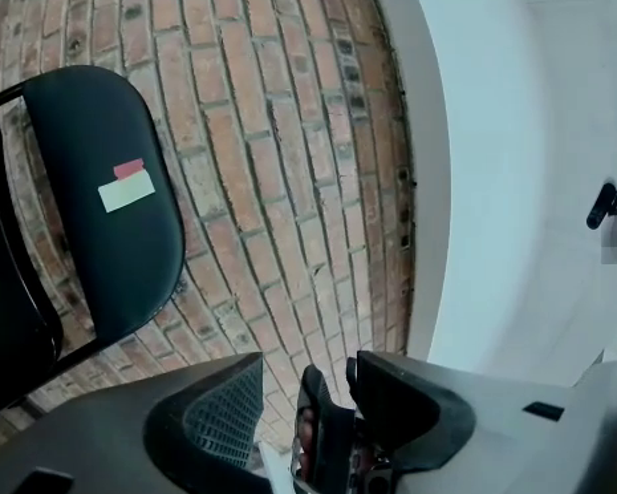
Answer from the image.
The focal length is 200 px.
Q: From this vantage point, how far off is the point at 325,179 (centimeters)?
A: 39.6
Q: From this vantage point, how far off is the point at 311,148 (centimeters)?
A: 36.5
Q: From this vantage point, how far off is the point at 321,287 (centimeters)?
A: 46.9
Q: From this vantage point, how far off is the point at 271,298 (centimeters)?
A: 42.2
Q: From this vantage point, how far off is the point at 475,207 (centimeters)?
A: 42.2
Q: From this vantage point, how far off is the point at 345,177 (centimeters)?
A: 41.1
